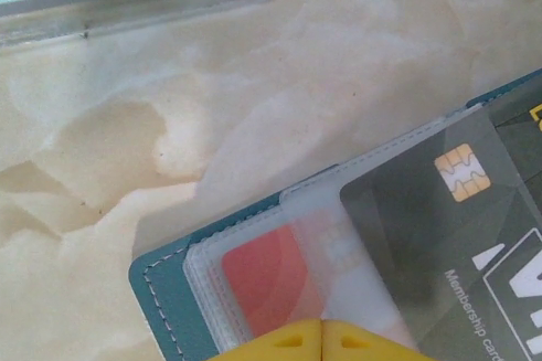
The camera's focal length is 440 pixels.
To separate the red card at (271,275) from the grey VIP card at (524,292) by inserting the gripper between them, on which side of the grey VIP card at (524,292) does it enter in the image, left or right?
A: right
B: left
B: left
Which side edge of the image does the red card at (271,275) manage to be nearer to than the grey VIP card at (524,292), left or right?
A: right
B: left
B: left
